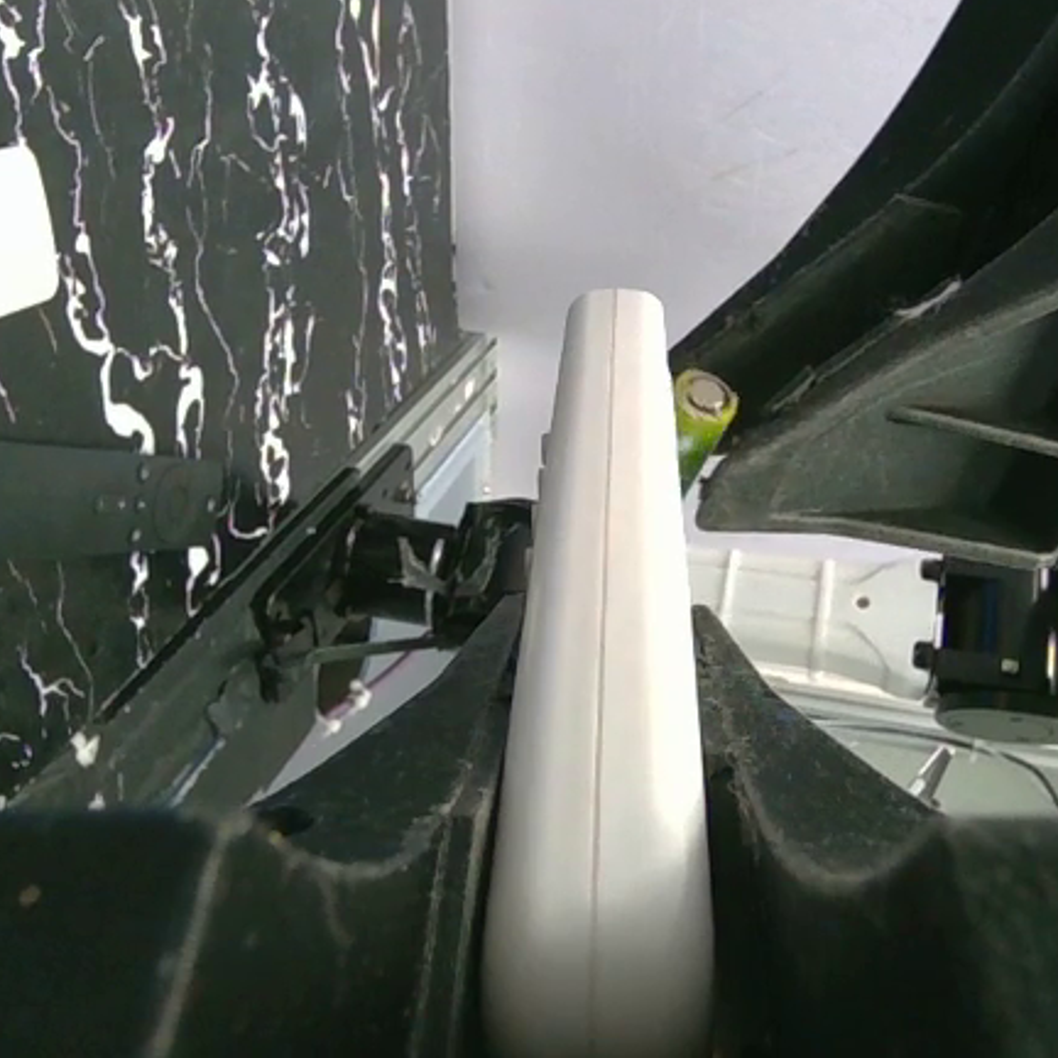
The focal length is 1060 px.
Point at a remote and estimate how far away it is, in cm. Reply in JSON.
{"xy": [28, 500], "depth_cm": 34.0}
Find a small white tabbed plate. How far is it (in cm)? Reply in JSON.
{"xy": [6, 251], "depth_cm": 32.9}
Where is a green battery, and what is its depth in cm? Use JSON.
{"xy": [706, 402], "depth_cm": 17.1}
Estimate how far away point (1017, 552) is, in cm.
19.6
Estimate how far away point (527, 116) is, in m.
0.77
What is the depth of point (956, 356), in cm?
16.8
